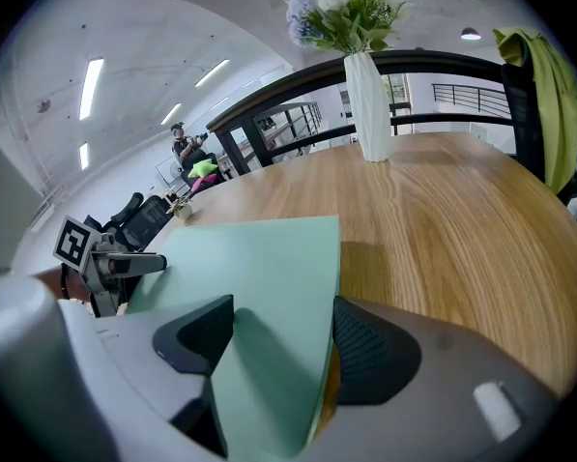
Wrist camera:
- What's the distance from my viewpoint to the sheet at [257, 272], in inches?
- 4.2 inches
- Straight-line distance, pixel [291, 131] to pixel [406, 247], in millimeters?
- 1855 millimeters
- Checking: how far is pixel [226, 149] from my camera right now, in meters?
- 0.588 meters
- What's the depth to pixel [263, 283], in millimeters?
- 102 millimeters
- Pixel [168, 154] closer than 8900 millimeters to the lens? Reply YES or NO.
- YES
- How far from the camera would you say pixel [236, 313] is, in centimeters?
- 9.6 centimeters
